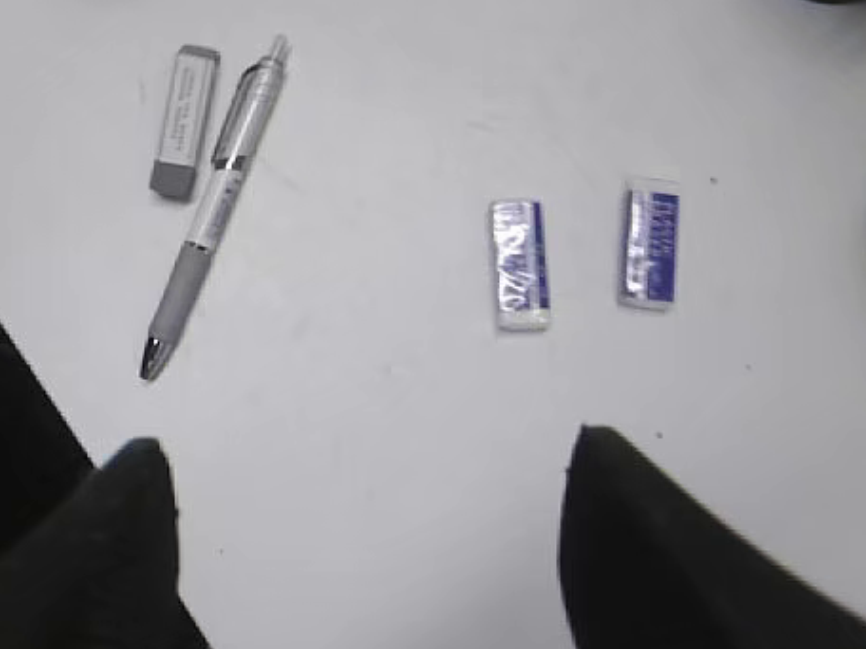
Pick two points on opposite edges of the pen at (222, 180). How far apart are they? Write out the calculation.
Real span ≈ 14.5 cm
Edges: (144, 379), (279, 36)
Span in pixels = √((279 - 144)² + (379 - 36)²) = 369 px
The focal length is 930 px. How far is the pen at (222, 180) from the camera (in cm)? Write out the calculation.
Depth = focal length · real span / span in pixels = 930 · 14.5 / 369 = 36.5 cm
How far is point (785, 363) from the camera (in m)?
0.362
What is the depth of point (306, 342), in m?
0.356
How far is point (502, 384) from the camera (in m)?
0.356
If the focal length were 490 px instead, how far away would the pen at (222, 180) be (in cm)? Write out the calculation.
Depth = focal length · real span / span in pixels = 490 · 14.5 / 369 = 19.3 cm
